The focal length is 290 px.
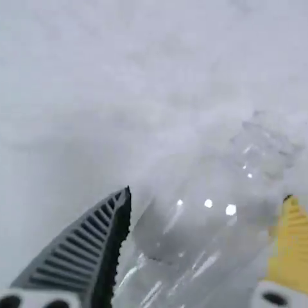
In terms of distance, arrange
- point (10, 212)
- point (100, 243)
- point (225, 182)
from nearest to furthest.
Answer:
point (100, 243)
point (225, 182)
point (10, 212)

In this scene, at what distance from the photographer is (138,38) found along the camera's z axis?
0.338ft

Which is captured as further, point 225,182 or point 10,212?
point 10,212

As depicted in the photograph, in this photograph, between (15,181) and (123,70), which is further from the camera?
(15,181)

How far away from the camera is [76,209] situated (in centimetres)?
14.6

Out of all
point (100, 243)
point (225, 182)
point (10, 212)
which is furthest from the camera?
point (10, 212)

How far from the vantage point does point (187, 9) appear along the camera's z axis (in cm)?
9.6

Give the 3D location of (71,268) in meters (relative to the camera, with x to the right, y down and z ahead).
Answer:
(-0.024, 0.033, 0.084)

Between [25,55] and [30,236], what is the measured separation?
0.321 ft

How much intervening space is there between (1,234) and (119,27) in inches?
5.17

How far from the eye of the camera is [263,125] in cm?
10.9

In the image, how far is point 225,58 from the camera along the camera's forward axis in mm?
101

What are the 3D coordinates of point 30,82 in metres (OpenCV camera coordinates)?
(-0.050, -0.029, 0.118)

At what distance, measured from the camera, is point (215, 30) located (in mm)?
97

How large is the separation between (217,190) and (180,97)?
0.042m

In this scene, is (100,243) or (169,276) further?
(169,276)

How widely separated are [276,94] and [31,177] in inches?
4.51

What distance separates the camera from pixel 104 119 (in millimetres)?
120

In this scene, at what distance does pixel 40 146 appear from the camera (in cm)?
13.2

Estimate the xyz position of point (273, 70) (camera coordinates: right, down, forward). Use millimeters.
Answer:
(41, -29, 100)

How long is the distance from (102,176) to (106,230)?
0.129 feet

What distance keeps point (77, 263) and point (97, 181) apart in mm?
54

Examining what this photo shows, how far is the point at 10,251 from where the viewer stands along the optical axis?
169 millimetres
